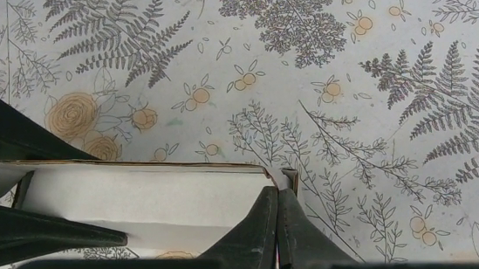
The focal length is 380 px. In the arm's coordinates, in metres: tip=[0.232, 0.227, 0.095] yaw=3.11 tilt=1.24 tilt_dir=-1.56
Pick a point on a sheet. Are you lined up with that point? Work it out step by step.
Sheet: at (413, 67)
Where the gripper would land if it went straight down: (295, 232)
Error right in the image: about 0.084 m
Error up in the image: about 0.114 m
Image right, in the arm's axes = (cos(yaw), sin(yaw)) = (cos(3.11), sin(3.11)) = (-1.000, 0.032)
Image up, in the arm's axes = (-sin(yaw), cos(yaw)) = (-0.032, -1.000)
Move = error right * image right + error up * image up = 0.084 * (-1.000, 0.032) + 0.114 * (-0.032, -1.000) = (-0.088, -0.111) m
Goal = tip + move = (0.232, 0.227) + (-0.088, -0.111) = (0.144, 0.116) m
Distance to move = sqrt((-0.088)^2 + (-0.111)^2) = 0.142 m
Lined up (within 0.02 m)? 0.142 >= 0.02, so no
